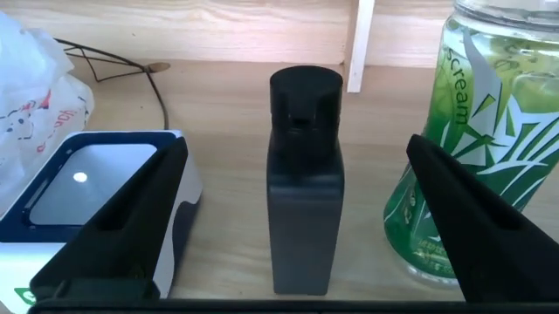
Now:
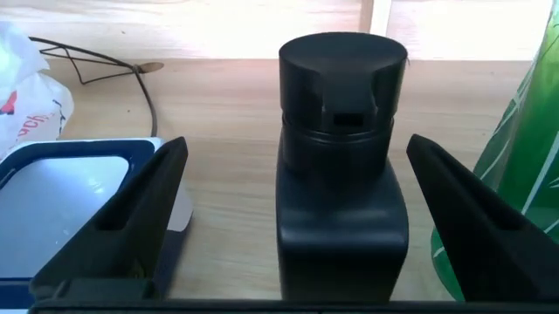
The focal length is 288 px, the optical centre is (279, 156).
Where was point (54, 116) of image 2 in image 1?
[81, 111]
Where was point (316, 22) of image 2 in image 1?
[309, 30]
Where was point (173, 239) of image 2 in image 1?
[187, 209]
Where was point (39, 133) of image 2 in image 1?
[71, 124]
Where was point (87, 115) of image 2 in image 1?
[105, 110]
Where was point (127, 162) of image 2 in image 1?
[155, 148]
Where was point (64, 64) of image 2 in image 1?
[80, 62]
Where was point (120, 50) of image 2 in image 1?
[131, 50]
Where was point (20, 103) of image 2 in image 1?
[53, 99]
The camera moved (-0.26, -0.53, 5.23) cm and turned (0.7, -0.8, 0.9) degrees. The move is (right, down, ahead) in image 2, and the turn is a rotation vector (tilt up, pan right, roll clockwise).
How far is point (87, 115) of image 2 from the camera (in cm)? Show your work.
Match in image 1: (105, 110)
Lens distortion: small
Without the rotation = (105, 110) rotated by (-0.7, 0.8, -0.9) degrees = (110, 117)
Disparity in x = 110 − 87 = 23 px
Pixels from centre = 110 − 279 = -169 px
Depth = (focal length × move right − pixels from centre × move ahead) / disparity = (288 × (-0.26) − (-169) × 5.23) / 23 = (-74.88 − (-883.87)) / 23 = 808.99 / 23 = 35.2 cm
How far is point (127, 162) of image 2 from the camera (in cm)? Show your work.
Match in image 1: (155, 148)
Lens distortion: small
Without the rotation = (155, 148) rotated by (-0.7, 0.8, -0.9) degrees = (160, 153)
Disparity in x = 160 − 127 = 33 px
Pixels from centre = 160 − 279 = -119 px
Depth = (focal length × move right − pixels from centre × move ahead) / disparity = (288 × (-0.26) − (-119) × 5.23) / 33 = (-74.88 − (-622.37)) / 33 = 547.49 / 33 = 16.6 cm
